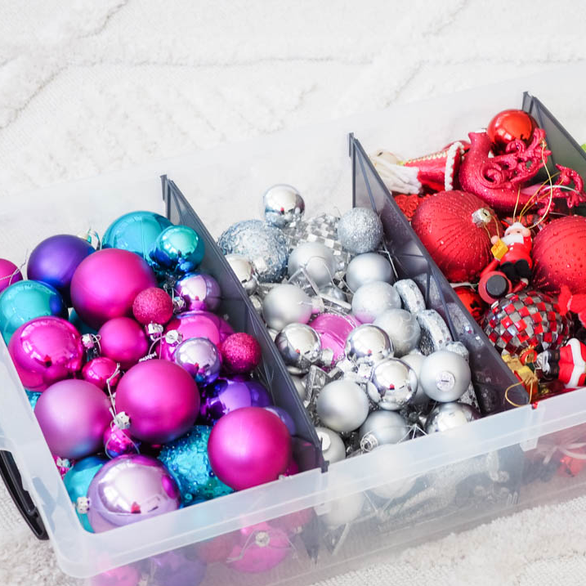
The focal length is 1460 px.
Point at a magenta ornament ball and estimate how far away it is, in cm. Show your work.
Location: (158, 401)
Opposite edges: (135, 364), (179, 436)
Size in the image = sqrt((179 - 135)**2 + (436 - 364)**2) = 84 px
True size ~ 6.6 cm
Depth = focal length * true size / size in the image = 1460 * 6.6 / 84 = 114.7 cm
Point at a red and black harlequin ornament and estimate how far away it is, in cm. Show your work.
Location: (525, 323)
Opposite edges: (480, 322), (568, 324)
Size in the image = sqrt((568 - 480)**2 + (324 - 322)**2) = 88 px
True size ~ 7.5 cm
Depth = focal length * true size / size in the image = 1460 * 7.5 / 88 = 124.4 cm
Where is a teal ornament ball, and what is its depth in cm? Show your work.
Location: (193, 467)
Opposite edges: (183, 436), (203, 500)
Size in the image = sqrt((203 - 183)**2 + (500 - 436)**2) = 67 px
True size ~ 5.4 cm
Depth = focal length * true size / size in the image = 1460 * 5.4 / 67 = 117.7 cm
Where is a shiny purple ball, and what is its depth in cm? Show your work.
Location: (130, 492)
Opposite edges: (89, 506), (172, 478)
Size in the image = sqrt((172 - 89)**2 + (506 - 478)**2) = 88 px
True size ~ 6.6 cm
Depth = focal length * true size / size in the image = 1460 * 6.6 / 88 = 109.5 cm
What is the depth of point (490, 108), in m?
1.496
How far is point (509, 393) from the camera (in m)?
1.211
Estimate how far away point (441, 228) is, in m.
1.337
